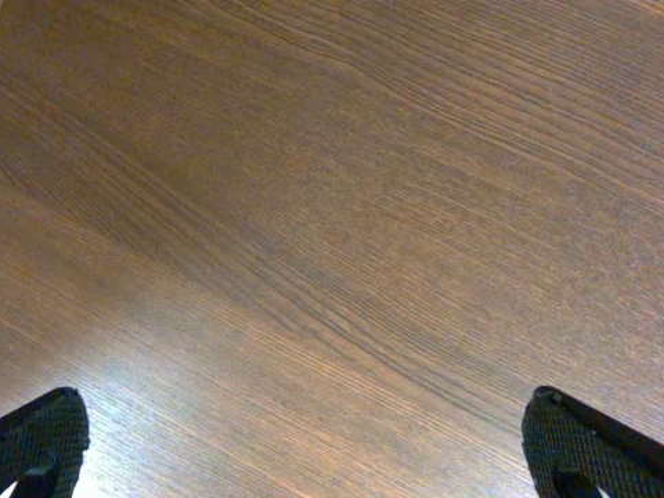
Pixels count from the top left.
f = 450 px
### does the spot at pixel (576, 143) exceed 40 centimeters in distance from the camera
Reply YES or NO.
NO.

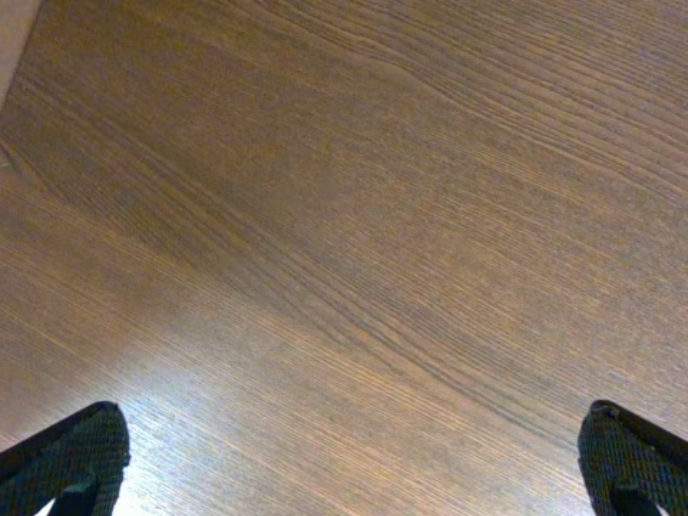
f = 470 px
### does the spot at pixel (344, 306) exceed 20 centimeters in distance from the camera
Reply YES or NO.
YES.

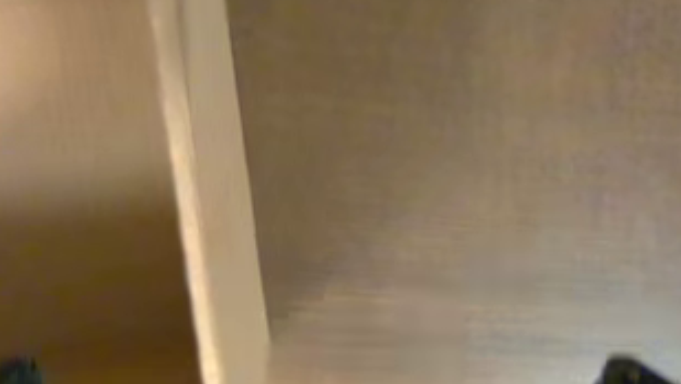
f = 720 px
### does the spot at pixel (95, 250) exceed 10 centimeters in distance from the camera
Reply YES or NO.
YES.

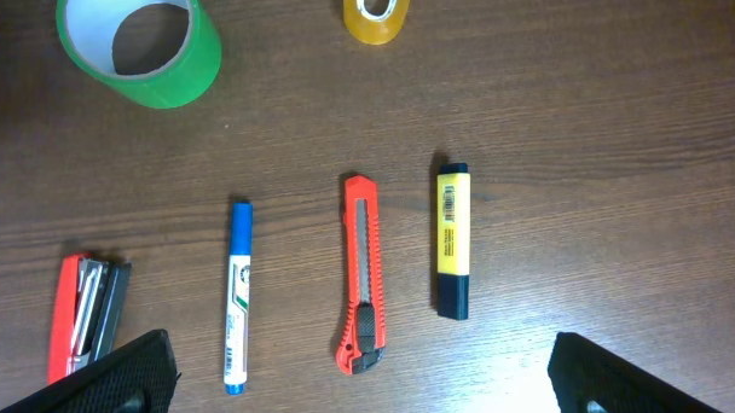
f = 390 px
### does the spot at pixel (646, 286) exceed 60 centimeters in distance from the camera
Reply YES or NO.
NO.

